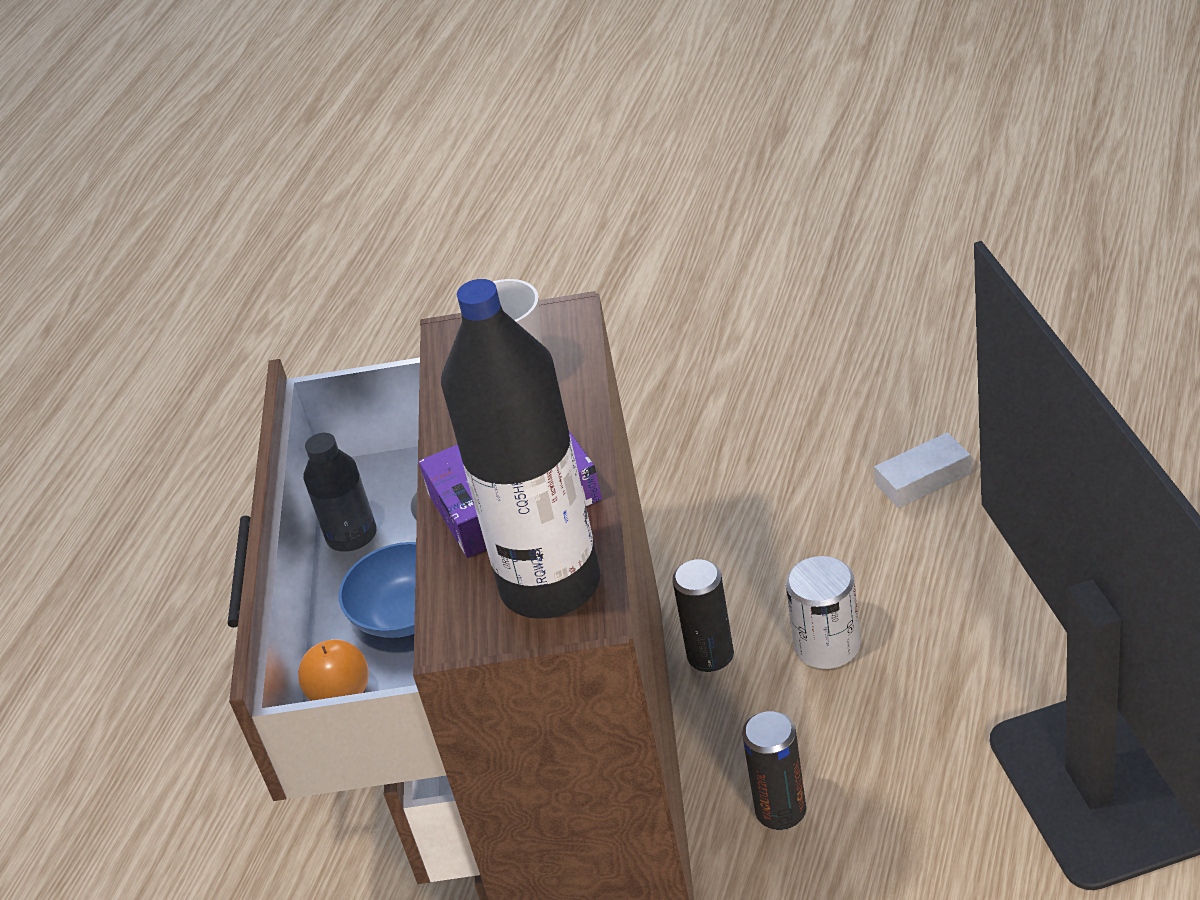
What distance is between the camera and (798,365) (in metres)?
2.464

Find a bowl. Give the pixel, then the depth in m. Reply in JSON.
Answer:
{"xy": [382, 591], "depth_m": 1.823}

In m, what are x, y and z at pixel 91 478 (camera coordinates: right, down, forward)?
(-0.681, 0.038, 2.520)

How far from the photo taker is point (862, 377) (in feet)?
7.962

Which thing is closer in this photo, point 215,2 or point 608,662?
point 608,662

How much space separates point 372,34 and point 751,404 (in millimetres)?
1259

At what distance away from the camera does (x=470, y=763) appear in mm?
1622

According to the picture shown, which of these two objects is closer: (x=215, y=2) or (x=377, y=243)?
(x=377, y=243)

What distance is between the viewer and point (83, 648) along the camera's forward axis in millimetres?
2283

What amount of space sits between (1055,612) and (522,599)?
0.613 meters

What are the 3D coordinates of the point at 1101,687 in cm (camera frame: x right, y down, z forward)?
(46.7, 22.1, 175.5)

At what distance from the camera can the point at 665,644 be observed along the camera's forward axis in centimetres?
214.0

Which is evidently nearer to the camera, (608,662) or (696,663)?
(608,662)

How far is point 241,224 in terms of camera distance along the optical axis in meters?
2.921

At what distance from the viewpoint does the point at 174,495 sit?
8.095 ft

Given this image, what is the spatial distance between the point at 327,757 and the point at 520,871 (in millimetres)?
226

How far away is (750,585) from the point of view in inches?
86.09

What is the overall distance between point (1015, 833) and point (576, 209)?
1271 millimetres
